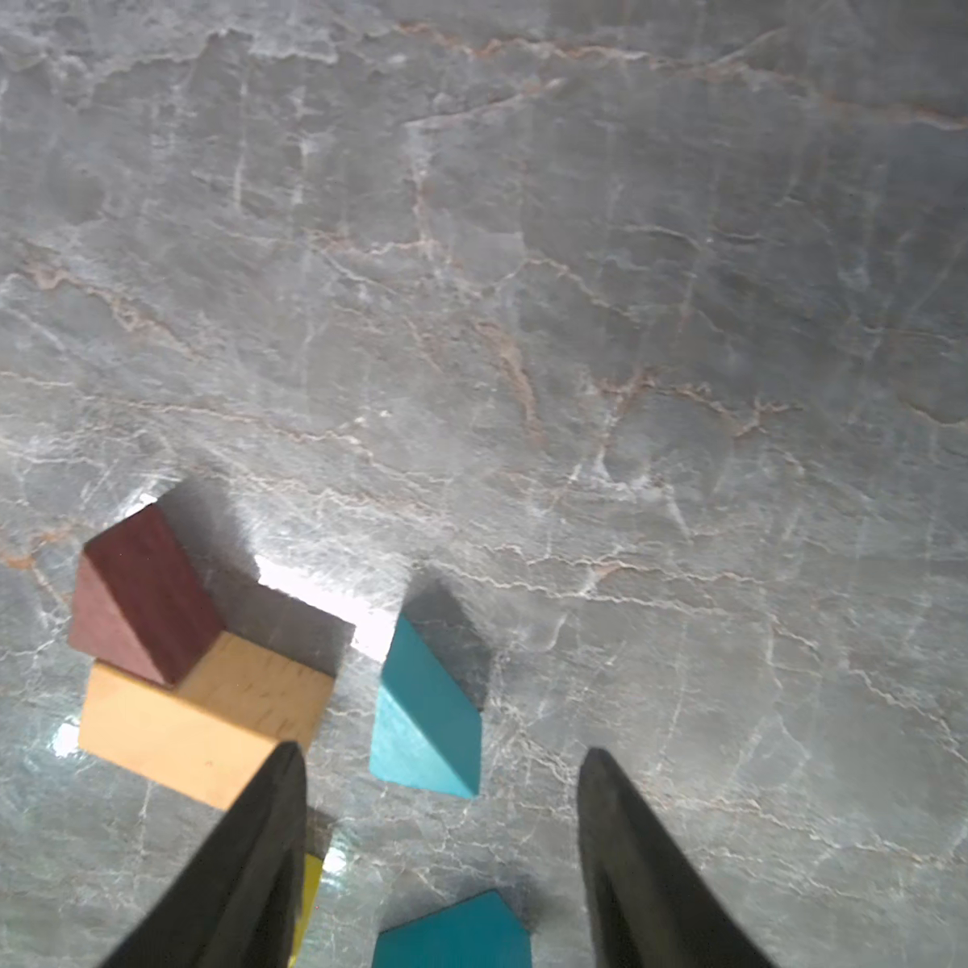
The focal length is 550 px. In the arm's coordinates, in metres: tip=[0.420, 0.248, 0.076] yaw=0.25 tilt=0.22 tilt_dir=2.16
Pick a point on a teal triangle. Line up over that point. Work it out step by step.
Teal triangle: at (426, 740)
Where the gripper would land: (454, 595)
Gap right in the image ≈ -0.005 m
Gap up in the image ≈ -0.024 m
Image right, in the arm's axes = (cos(yaw), sin(yaw)) = (cos(0.25), sin(0.25)) = (0.969, 0.247)
Image up, in the arm's axes = (-sin(yaw), cos(yaw)) = (-0.247, 0.969)
Move = gap right × image right + gap up × image up = -0.005 × (0.969, 0.247) + (-0.024) × (-0.247, 0.969) = (0.001, -0.024) m
Goal = tip + move = (0.420, 0.248) + (0.001, -0.024) = (0.421, 0.224) m
Distance to move = √(0.001² + (-0.024)²) = 0.024 m
Lined up before the move (within 0.02 m)? 0.024 ≥ 0.02, so no
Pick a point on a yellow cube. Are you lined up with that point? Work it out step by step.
Yellow cube: at (194, 737)
Where the gripper would land: (454, 595)
Gap right in the image ≈ -0.068 m
Gap up in the image ≈ -0.029 m
Image right, in the arm's axes = (cos(yaw), sin(yaw)) = (cos(0.25), sin(0.25)) = (0.969, 0.247)
Image up, in the arm's axes = (-sin(yaw), cos(yaw)) = (-0.247, 0.969)
Move = gap right × image right + gap up × image up = -0.068 × (0.969, 0.247) + (-0.029) × (-0.247, 0.969) = (-0.059, -0.045) m
Goal = tip + move = (0.420, 0.248) + (-0.059, -0.045) = (0.361, 0.203) m
Distance to move = √((-0.059)² + (-0.045)²) = 0.074 m
Lined up (within 0.02 m)? 0.074 ≥ 0.02, so no
